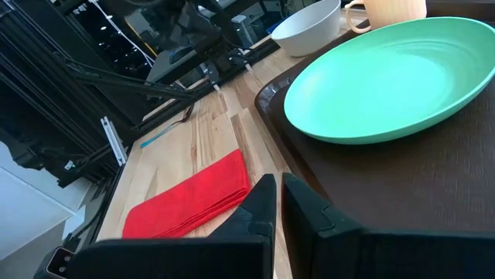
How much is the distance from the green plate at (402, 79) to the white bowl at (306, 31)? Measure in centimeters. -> ~24.9 cm
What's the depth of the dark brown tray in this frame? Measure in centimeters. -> 22.8 cm from the camera.
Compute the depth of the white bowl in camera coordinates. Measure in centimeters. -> 52.1 cm or so.
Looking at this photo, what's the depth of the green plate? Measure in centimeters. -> I'd estimate 33.9 cm.
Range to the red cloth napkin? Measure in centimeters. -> Roughly 37.3 cm.
